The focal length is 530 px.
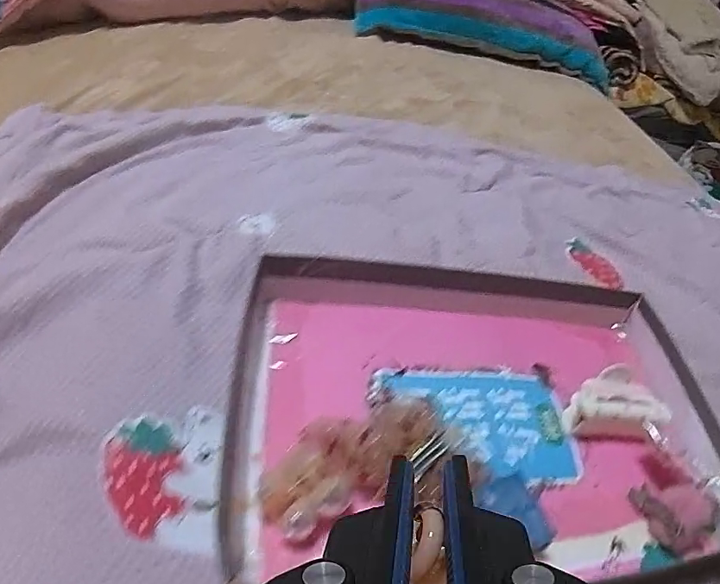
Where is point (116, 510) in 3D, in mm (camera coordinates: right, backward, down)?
(-127, -234, 106)

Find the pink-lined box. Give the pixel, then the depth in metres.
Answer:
(694,392), 0.317 metres

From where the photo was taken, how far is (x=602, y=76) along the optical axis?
1130mm

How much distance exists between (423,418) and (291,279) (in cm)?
14.4

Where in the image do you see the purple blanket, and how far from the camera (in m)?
(21, 349), 0.288 m

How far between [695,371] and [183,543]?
0.394 m

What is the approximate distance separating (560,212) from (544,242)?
0.083 m

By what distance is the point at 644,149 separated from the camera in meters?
0.818

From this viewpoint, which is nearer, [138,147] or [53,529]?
[53,529]

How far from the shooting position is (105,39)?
89.9cm

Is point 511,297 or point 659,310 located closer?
point 511,297

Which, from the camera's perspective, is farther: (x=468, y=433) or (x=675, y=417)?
(x=675, y=417)

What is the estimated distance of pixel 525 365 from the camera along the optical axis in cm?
35.7

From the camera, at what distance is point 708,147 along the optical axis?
1.450 m

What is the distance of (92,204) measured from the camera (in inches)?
16.46

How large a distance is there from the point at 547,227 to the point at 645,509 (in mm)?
309

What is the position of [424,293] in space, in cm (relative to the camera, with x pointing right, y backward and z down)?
(4.6, -38.1, 0.1)

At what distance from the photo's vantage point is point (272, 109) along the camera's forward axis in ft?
1.994

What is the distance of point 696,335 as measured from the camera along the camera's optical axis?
1.331 ft
